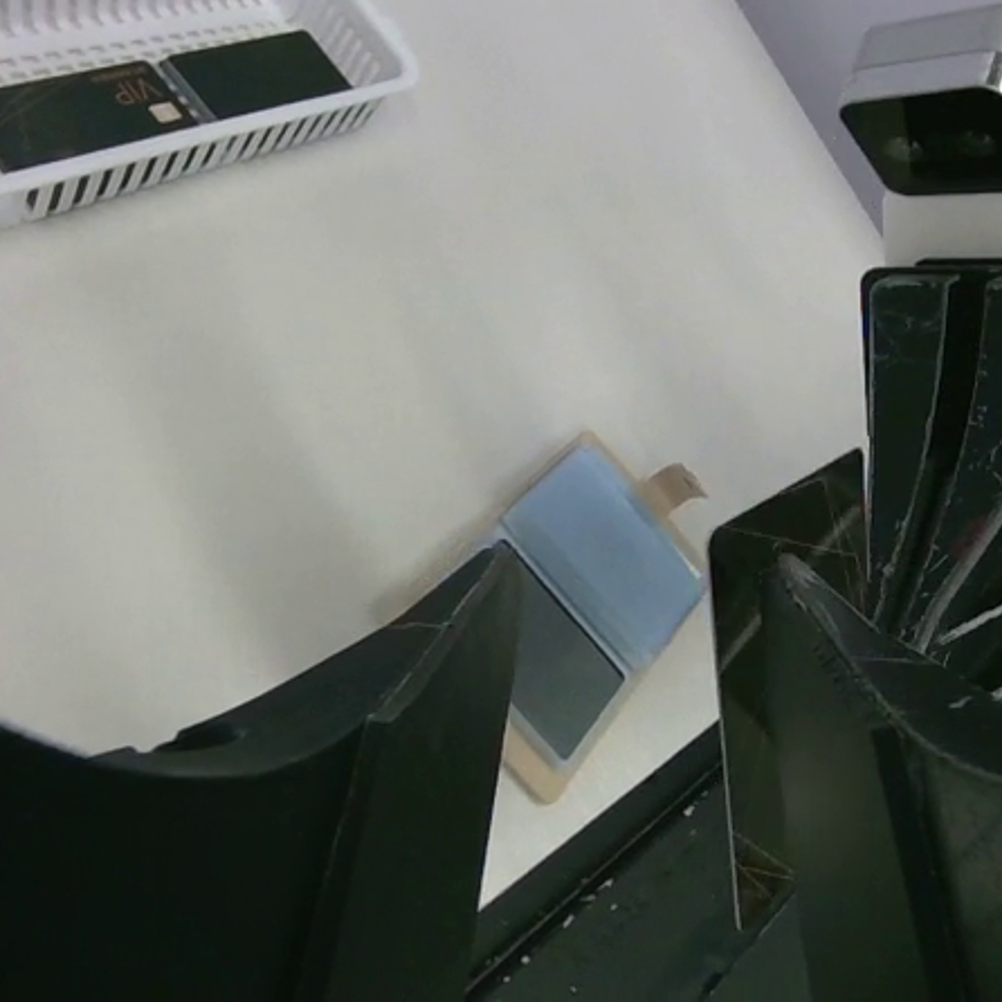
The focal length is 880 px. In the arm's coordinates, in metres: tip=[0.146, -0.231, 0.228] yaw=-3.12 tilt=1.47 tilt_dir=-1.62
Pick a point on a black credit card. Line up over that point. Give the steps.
Black credit card: pixel (50, 120)
Where the gripper would land: (277, 798)
Error right in the image ≈ -0.148 m
Error up in the image ≈ 0.239 m
Image right, in the arm's axes = (cos(yaw), sin(yaw)) = (cos(-3.12), sin(-3.12)) = (-1.000, -0.022)
Image up, in the arm's axes = (-sin(yaw), cos(yaw)) = (0.022, -1.000)
Move = error right × image right + error up × image up = -0.148 × (-1.000, -0.022) + 0.239 × (0.022, -1.000) = (0.153, -0.236) m
New position = tip + move = (0.146, -0.231) + (0.153, -0.236) = (0.299, -0.467) m
Length of the move = √(0.153² + (-0.236)²) = 0.281 m
Lined up already (within 0.02 m)? 0.281 ≥ 0.02, so no
